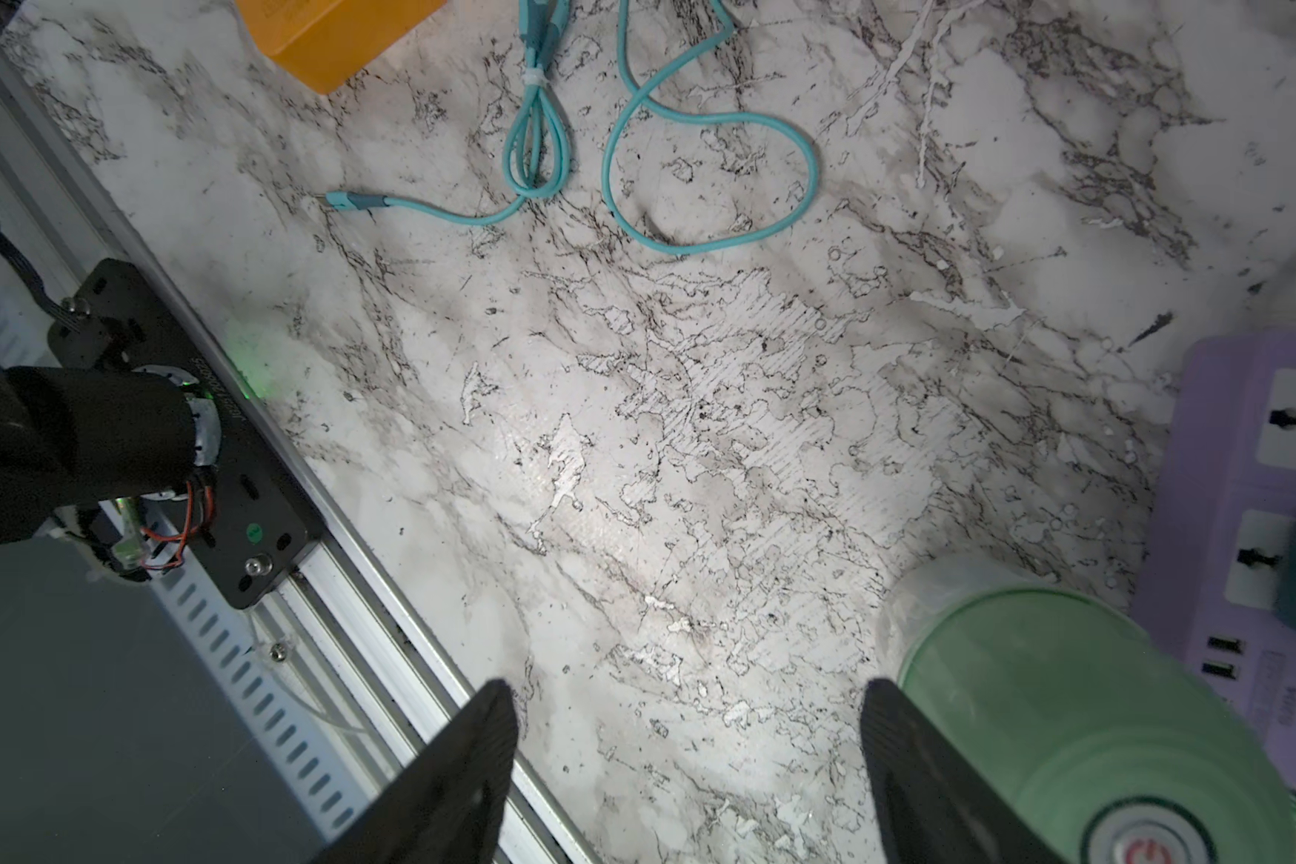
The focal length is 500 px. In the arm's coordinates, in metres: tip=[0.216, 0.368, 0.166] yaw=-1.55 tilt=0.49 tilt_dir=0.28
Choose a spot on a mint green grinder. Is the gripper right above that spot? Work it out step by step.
Mint green grinder: pixel (1125, 764)
Going straight down, the gripper lands at: (735, 544)
Gap right in the image ≈ 0.101 m
Gap up in the image ≈ -0.023 m
Image right, in the arm's axes = (cos(yaw), sin(yaw)) = (cos(-1.55), sin(-1.55)) = (0.021, -1.000)
Image up, in the arm's axes = (-sin(yaw), cos(yaw)) = (1.000, 0.021)
Move = gap right * image right + gap up * image up = 0.101 * (0.021, -1.000) + (-0.023) * (1.000, 0.021) = (-0.021, -0.101) m
Target = tip + move = (0.216, 0.368) + (-0.021, -0.101) = (0.195, 0.267) m
Length of the move = sqrt((-0.021)^2 + (-0.101)^2) = 0.103 m
Lined up (within 0.02 m)? 0.103 >= 0.02, so no
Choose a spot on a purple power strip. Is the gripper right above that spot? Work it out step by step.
Purple power strip: pixel (1239, 424)
Going straight down, the gripper lands at: (735, 544)
Gap right in the image ≈ 0.190 m
Gap up in the image ≈ 0.055 m
Image right, in the arm's axes = (cos(yaw), sin(yaw)) = (cos(-1.55), sin(-1.55)) = (0.021, -1.000)
Image up, in the arm's axes = (-sin(yaw), cos(yaw)) = (1.000, 0.021)
Move = gap right * image right + gap up * image up = 0.190 * (0.021, -1.000) + 0.055 * (1.000, 0.021) = (0.059, -0.189) m
Target = tip + move = (0.216, 0.368) + (0.059, -0.189) = (0.275, 0.179) m
Length of the move = sqrt(0.059^2 + (-0.189)^2) = 0.198 m
Lined up (within 0.02 m)? 0.198 >= 0.02, so no
